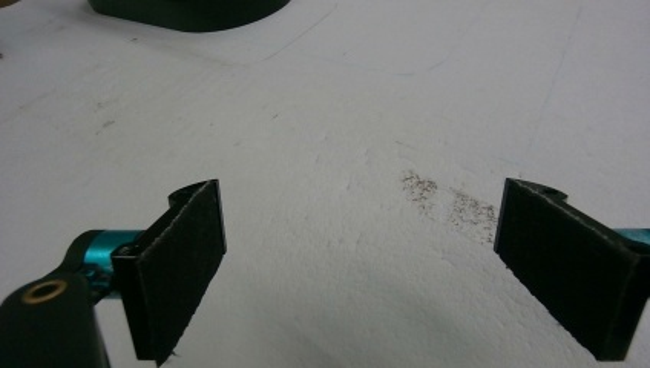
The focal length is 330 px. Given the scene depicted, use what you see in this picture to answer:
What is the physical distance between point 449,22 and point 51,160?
32.0 cm

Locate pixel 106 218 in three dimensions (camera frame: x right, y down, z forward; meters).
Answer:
(-0.119, 0.019, 0.181)

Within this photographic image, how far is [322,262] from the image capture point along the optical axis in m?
0.148

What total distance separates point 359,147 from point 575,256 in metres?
0.133

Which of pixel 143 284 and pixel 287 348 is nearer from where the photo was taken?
pixel 143 284

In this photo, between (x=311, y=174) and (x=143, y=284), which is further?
(x=311, y=174)

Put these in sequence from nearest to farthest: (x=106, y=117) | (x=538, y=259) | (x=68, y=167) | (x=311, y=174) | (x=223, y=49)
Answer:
(x=538, y=259), (x=311, y=174), (x=68, y=167), (x=106, y=117), (x=223, y=49)

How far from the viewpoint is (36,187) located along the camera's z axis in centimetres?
20.5

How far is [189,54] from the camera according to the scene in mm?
301

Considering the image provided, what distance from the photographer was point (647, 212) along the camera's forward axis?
145 millimetres

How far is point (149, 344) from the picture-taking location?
0.064 meters

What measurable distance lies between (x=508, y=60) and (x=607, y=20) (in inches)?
3.74

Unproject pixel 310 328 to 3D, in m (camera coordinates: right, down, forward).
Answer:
(-0.006, 0.057, 0.130)

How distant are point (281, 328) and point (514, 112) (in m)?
0.177

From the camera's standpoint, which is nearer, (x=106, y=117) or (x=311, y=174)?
(x=311, y=174)

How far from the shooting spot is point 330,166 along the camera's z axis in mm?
187

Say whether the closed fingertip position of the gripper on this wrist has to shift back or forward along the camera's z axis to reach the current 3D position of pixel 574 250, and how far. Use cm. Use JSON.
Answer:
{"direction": "back", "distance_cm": 4.2}

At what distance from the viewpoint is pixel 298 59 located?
270mm

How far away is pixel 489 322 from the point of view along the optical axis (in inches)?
4.87

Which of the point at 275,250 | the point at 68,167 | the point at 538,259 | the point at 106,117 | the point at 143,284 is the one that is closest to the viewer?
the point at 143,284

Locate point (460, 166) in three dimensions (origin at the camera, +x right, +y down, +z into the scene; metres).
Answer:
(0.072, -0.009, 0.175)

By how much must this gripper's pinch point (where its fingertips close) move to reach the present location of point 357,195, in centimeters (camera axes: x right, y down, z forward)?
(0.8, 0.0, 5.8)

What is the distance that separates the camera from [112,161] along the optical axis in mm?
212

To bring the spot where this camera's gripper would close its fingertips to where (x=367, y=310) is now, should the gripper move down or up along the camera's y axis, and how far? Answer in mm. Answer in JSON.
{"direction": "down", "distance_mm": 44}

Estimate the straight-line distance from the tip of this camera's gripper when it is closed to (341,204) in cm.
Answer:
5.6

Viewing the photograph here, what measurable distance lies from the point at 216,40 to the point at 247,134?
152mm

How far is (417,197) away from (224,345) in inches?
4.28
